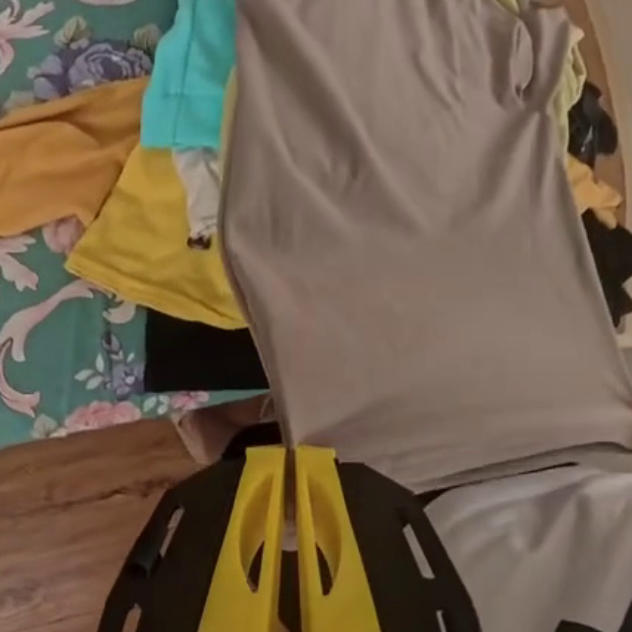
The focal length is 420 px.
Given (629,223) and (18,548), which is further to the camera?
(629,223)

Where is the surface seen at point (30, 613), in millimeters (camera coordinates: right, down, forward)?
(-682, 632, 646)

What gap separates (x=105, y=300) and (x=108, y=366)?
57mm

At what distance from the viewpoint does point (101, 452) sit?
0.78 metres

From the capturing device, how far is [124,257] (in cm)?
34.0

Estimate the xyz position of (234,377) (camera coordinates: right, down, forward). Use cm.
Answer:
(-7.5, 5.4, 37.5)

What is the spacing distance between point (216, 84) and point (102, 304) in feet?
0.68

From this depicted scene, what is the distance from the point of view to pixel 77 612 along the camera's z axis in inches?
27.69

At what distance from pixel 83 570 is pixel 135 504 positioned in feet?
0.69

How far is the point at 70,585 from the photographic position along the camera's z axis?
70.5cm

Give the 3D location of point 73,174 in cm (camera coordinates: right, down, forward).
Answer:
(-20.2, -13.4, 32.4)

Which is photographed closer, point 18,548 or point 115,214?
point 115,214

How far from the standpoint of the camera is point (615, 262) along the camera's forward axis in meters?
0.83

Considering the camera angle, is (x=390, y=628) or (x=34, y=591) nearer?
(x=390, y=628)

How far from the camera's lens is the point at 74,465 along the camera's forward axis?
0.75m

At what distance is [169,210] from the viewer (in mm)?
354

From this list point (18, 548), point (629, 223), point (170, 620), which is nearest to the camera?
point (170, 620)

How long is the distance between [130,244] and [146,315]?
2.48 inches

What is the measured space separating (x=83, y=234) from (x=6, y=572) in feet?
2.73

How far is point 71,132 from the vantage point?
0.32 meters

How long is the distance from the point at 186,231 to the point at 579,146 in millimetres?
693

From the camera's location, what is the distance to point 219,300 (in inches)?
13.85

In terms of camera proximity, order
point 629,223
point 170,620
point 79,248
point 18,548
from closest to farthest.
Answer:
point 170,620
point 79,248
point 18,548
point 629,223
